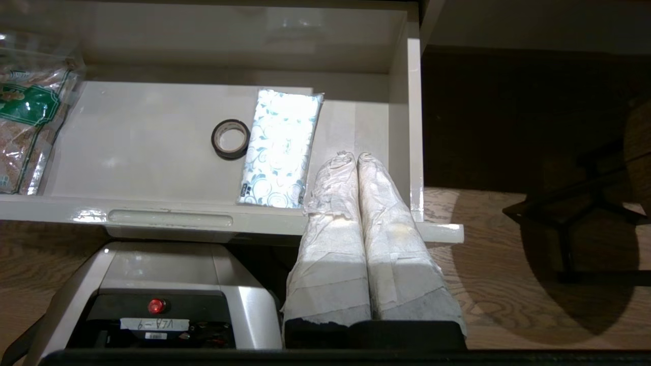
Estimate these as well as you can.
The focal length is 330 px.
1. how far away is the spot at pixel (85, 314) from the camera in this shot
614 mm
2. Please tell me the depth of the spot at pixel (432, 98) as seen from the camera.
989 mm
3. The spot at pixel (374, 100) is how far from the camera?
570 mm
